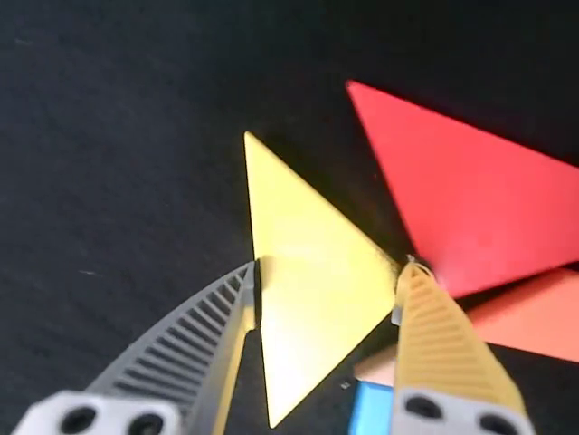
<question>Quick check: how far is the spot at pixel (447, 115) from the spot at pixel (376, 368)?
A) 4 cm
B) 8 cm</question>
<answer>B</answer>
<question>How far is the spot at pixel (213, 143) away from the spot at pixel (422, 82)?
A) 4 cm
B) 6 cm
C) 10 cm
D) 15 cm</question>
<answer>B</answer>
<question>Estimate the real-world distance between the spot at pixel (538, 111) and the spot at pixel (443, 101).
A) 1 cm
B) 2 cm</question>
<answer>B</answer>
<question>Report the depth value at the spot at pixel (213, 143).
A) 18 cm
B) 26 cm
C) 12 cm
D) 8 cm</question>
<answer>C</answer>
<question>Checking: how far is the spot at pixel (422, 82) from my camera right now?
A) 22 cm
B) 11 cm</question>
<answer>B</answer>
